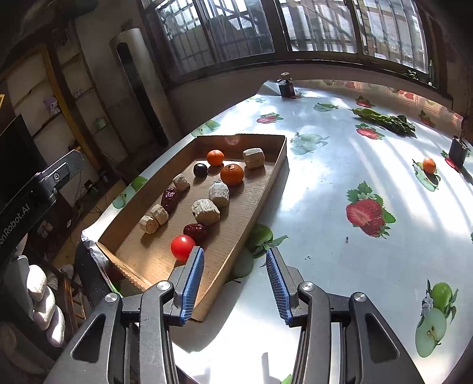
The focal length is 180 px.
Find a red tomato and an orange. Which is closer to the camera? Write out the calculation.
Red tomato: at (181, 245), depth ≈ 19.0 cm
Orange: at (232, 174), depth ≈ 26.1 cm
Compare the depths: 19.0 < 26.1
Closer to the camera: red tomato
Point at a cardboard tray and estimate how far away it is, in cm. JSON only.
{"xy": [143, 258], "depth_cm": 22.3}
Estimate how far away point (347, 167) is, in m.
0.249
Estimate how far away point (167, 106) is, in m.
1.666
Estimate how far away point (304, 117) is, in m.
0.411
